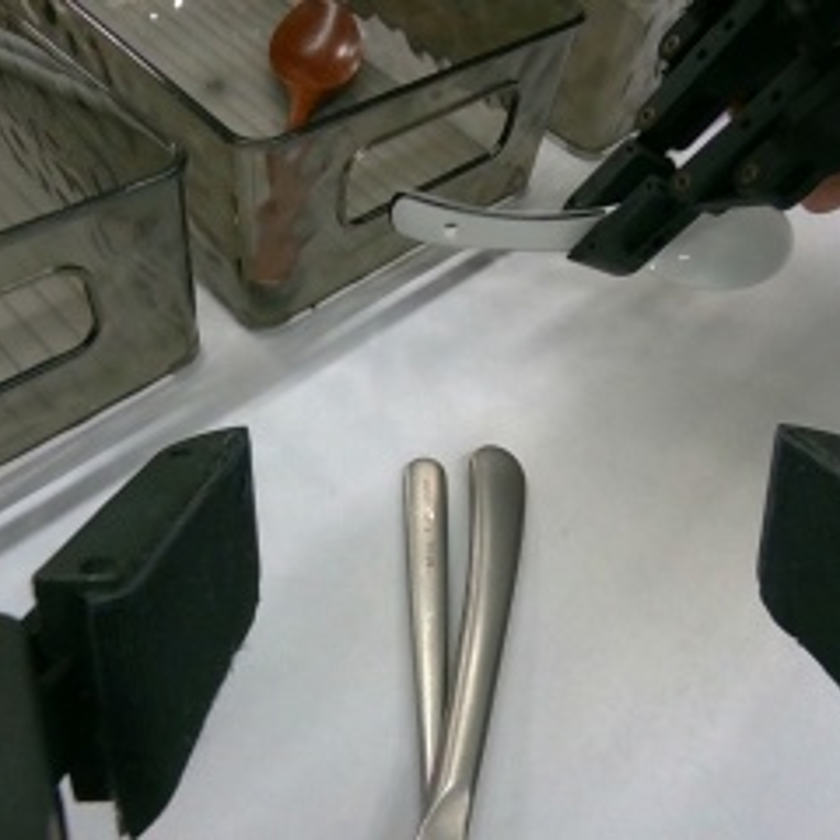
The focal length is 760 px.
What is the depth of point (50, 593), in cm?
6.6
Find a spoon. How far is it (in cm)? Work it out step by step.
Location: (313, 40)
Opposite edges: (273, 71), (361, 48)
Span in pixels = √((361 - 273)² + (71 - 48)²) = 91 px
Real span ≈ 4.0 cm
Distance = focal length × real span / span in pixels = 760 × 4.0 / 91 = 33.4 cm
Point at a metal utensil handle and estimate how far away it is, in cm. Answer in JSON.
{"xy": [421, 470], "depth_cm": 23.9}
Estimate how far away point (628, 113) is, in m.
0.350
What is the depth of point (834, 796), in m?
0.204
